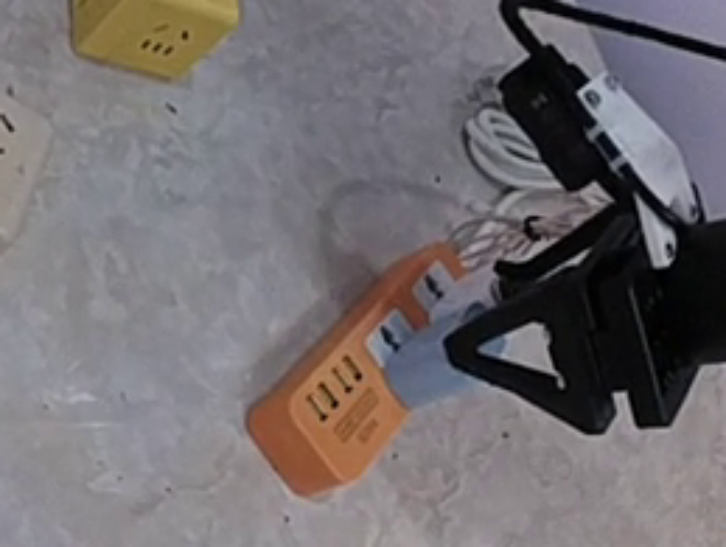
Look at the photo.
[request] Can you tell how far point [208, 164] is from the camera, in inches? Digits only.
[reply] 19
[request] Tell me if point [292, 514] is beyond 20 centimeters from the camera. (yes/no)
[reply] yes
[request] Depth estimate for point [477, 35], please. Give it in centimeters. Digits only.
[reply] 71
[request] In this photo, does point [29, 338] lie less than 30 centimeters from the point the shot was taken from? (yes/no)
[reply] no
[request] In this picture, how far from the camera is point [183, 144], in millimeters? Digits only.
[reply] 475
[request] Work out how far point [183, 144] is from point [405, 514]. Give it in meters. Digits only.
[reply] 0.21
